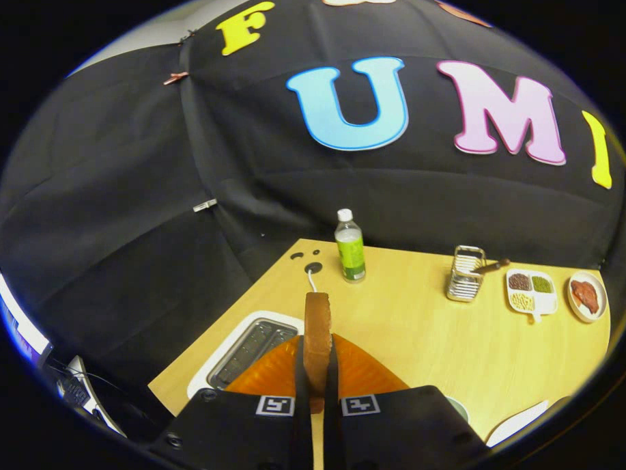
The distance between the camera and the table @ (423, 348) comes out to 0.336 m.
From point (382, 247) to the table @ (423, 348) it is 0.433 m.
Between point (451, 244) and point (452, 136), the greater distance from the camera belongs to point (451, 244).
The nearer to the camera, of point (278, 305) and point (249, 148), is point (278, 305).
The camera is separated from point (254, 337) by 0.276 m.
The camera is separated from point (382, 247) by 0.721 m.
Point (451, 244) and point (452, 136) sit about 0.362 m from each other.
